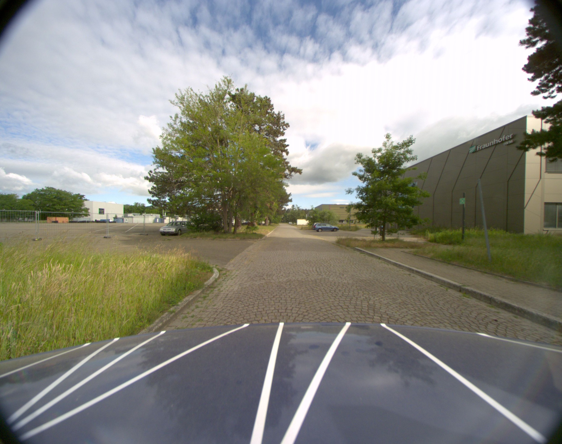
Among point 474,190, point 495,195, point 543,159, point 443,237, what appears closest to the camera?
point 543,159

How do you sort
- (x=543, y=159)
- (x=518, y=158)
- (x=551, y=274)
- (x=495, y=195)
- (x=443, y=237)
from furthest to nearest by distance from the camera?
1. (x=495, y=195)
2. (x=518, y=158)
3. (x=443, y=237)
4. (x=543, y=159)
5. (x=551, y=274)

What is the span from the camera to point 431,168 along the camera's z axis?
25848 millimetres

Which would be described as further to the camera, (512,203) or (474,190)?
(474,190)

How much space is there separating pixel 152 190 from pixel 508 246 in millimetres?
29966

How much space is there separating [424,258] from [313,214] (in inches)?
1453

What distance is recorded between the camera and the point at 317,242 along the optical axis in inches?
631

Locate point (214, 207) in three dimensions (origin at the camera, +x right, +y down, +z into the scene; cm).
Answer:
(-732, -182, 2153)

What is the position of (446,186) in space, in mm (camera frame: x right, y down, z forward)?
(19458, -4400, 23333)

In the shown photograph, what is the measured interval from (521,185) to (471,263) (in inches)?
656

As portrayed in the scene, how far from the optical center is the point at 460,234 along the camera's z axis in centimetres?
1489

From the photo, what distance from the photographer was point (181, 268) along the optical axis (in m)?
5.69

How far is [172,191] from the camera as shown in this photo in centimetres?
2238

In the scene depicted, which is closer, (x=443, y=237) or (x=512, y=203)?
(x=443, y=237)

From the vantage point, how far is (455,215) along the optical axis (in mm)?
22183

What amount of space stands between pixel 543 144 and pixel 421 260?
236 inches

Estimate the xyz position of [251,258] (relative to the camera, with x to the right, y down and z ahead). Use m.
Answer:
(-1.40, 1.59, 9.11)

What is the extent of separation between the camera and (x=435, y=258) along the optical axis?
316 inches

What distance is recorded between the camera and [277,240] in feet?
56.8

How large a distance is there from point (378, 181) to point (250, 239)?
420 inches

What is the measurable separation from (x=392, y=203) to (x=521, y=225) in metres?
13.6

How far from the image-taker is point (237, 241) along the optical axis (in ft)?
53.2

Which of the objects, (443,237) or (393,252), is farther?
(443,237)
